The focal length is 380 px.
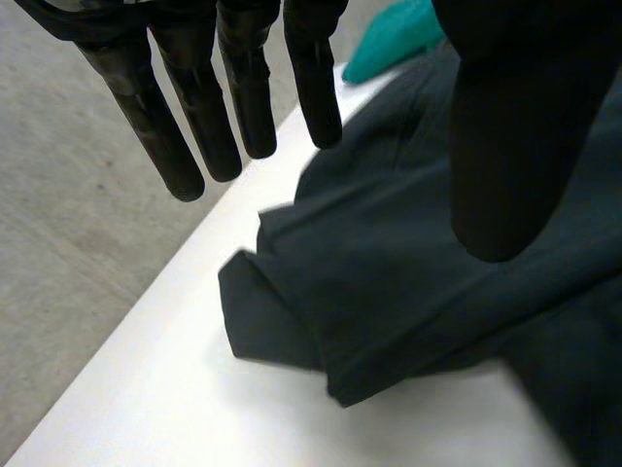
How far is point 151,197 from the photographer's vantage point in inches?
24.44

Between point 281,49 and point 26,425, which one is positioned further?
point 281,49

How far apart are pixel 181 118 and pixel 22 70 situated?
0.731 ft

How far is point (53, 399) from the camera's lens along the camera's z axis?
507 mm

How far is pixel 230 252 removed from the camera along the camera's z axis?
47.5 cm

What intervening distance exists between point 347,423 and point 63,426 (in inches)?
15.78

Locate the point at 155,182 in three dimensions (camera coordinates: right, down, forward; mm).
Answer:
(-258, -90, 628)

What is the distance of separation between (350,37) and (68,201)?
80.8cm

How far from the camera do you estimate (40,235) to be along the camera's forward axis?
1.687ft

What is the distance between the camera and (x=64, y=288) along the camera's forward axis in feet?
1.73

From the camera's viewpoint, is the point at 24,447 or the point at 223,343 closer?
the point at 223,343

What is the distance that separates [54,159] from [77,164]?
28mm

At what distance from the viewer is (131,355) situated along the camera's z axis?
45.1 centimetres

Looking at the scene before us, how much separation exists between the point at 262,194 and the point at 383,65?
261 millimetres

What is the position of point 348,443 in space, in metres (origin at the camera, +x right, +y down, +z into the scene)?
(0.019, 0.108, 0.198)

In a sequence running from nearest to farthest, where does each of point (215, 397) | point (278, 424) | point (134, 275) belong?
point (278, 424), point (215, 397), point (134, 275)

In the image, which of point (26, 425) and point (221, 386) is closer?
point (221, 386)

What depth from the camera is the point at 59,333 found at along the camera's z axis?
20.46 inches

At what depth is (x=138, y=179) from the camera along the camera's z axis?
609 millimetres

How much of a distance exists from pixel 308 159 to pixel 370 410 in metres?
0.39

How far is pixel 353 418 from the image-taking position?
0.21 meters

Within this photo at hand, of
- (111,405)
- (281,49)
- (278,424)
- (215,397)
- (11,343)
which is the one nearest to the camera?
(278,424)

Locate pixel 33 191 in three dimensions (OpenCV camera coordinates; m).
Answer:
(-0.378, -0.062, 0.514)
